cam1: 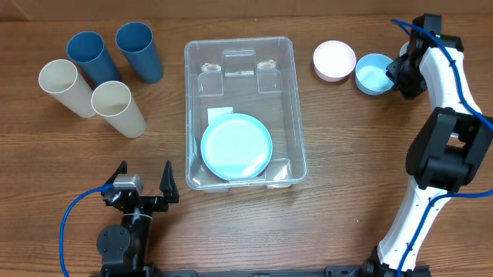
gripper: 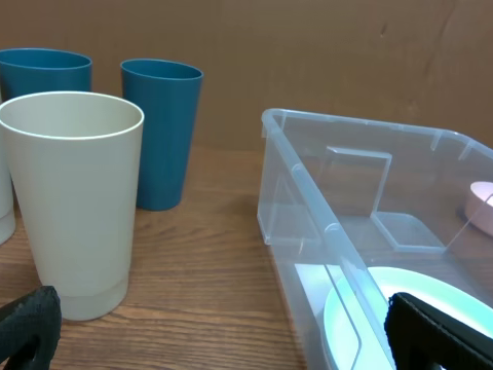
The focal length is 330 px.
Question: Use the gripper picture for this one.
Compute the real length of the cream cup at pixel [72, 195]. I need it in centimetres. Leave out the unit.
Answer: 17.9

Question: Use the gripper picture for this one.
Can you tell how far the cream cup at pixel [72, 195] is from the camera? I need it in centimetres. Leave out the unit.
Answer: 20.7

